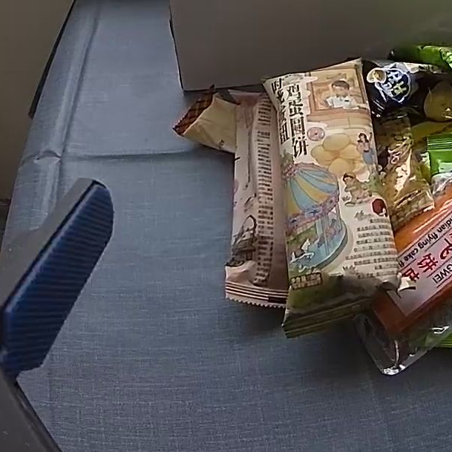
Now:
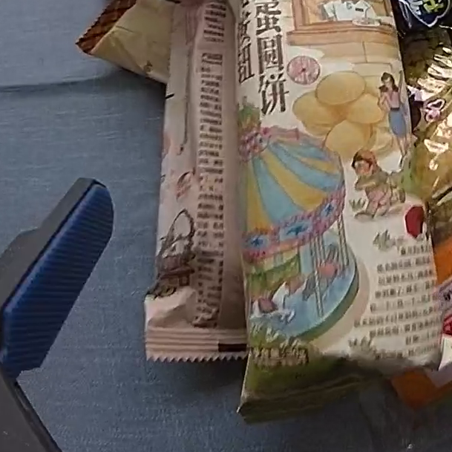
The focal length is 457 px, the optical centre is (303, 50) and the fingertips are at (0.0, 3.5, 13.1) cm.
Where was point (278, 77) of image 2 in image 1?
[302, 138]
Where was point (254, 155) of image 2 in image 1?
[290, 178]
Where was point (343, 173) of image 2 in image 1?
[338, 183]
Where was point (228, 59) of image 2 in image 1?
[274, 134]
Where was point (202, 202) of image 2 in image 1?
[260, 210]
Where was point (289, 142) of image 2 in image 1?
[309, 169]
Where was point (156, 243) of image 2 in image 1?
[231, 239]
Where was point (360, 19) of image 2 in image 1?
[347, 106]
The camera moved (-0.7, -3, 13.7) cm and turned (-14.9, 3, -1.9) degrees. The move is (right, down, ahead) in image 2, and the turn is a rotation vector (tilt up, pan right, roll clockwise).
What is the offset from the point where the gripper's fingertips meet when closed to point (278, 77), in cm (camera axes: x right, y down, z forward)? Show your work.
Same point in image 1: (302, 138)
Lens distortion: small
Without the rotation = (302, 138) rotated by (14.9, -3, 1.9) degrees = (277, 18)
Parallax in y = 18 - 77 = -59 px
Pixels from centre = 18 - 50 = -32 px
Depth = (focal length · move down - pixels from centre · move ahead) / parallax = (457 · (-3) - (-32) · 13.7) / (-59) = (-1371 - (-438.4)) / (-59) = -932.6 / (-59) = 15.8 cm
Right of the camera = (x - centre x) · depth / focal length = (278 - 303) · 15.8 / 457 = -0.9 cm
Down from the camera = (y - centre y) · depth / focal length = (77 - 50) · 15.8 / 457 = 0.9 cm
Offset = (right, down, depth) - fingertips = (-0.9, 0.9, 15.8) - (0.0, 3.5, 13.1) = (-0.9, -2.6, 2.7) cm
Between the fingers? no
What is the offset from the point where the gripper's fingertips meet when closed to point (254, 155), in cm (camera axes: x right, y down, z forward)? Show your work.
Same point in image 1: (290, 178)
Lens distortion: small
Without the rotation = (290, 178) rotated by (14.9, -3, 1.9) degrees = (265, 55)
Parallax in y = 55 - 155 = -100 px
Pixels from centre = 55 - 50 = 5 px
Depth = (focal length · move down - pixels from centre · move ahead) / parallax = (457 · (-3) - 5 · 13.7) / (-100) = (-1371 - 68.5) / (-100) = -1439.5 / (-100) = 14.4 cm
Right of the camera = (x - centre x) · depth / focal length = (254 - 303) · 14.4 / 457 = -1.5 cm
Down from the camera = (y - centre y) · depth / focal length = (155 - 50) · 14.4 / 457 = 3.3 cm
Offset = (right, down, depth) - fingertips = (-1.5, 3.3, 14.4) - (0.0, 3.5, 13.1) = (-1.5, -0.2, 1.3) cm
Between the fingers? maybe
